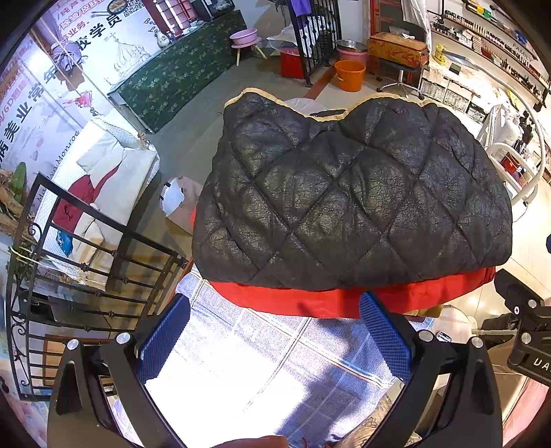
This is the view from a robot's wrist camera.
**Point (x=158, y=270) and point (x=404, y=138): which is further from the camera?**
point (x=158, y=270)

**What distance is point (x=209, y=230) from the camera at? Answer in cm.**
31.9 centimeters

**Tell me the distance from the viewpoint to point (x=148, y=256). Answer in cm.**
128.6 centimeters

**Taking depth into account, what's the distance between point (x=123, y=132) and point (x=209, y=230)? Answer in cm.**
159.3 centimeters

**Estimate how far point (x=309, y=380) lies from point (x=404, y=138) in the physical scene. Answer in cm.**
60.5 centimeters

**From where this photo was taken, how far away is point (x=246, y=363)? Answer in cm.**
54.8 centimeters

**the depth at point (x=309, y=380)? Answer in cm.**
48.6 centimeters

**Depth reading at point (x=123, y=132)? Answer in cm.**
119.9 centimeters

